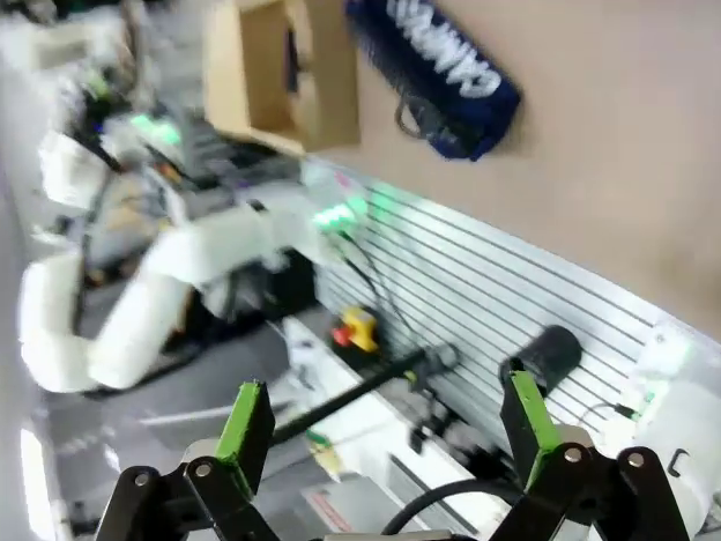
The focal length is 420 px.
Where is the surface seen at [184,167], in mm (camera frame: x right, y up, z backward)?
(-941, 558, -2085)

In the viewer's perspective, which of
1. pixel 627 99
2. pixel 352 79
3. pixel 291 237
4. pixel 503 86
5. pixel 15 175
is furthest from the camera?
pixel 15 175

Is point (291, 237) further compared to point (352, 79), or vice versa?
point (291, 237)

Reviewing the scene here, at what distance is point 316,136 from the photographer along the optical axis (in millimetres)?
517

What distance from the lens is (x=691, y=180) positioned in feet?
0.782

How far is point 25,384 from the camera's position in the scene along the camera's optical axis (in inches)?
103.70

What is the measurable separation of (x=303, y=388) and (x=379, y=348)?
324mm

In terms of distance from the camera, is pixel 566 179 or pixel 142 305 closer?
pixel 566 179

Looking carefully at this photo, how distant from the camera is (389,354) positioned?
0.946m

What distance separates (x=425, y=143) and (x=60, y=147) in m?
0.744

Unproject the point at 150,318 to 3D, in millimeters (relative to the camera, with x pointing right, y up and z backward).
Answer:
(-377, -84, -693)

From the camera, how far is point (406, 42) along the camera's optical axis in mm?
361

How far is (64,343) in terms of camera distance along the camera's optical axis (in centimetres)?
65.4

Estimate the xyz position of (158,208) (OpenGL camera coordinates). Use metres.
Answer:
(-1.378, 0.430, -2.653)

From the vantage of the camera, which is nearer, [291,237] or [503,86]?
[503,86]

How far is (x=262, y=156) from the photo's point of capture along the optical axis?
2438 mm

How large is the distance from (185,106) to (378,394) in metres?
1.851

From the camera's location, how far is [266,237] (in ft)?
2.628

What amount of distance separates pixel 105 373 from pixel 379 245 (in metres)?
0.598

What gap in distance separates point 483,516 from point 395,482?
0.287 m

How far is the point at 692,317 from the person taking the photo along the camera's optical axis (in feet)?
0.876

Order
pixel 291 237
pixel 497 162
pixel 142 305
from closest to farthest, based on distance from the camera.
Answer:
pixel 497 162 < pixel 142 305 < pixel 291 237

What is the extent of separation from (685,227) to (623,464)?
0.864ft
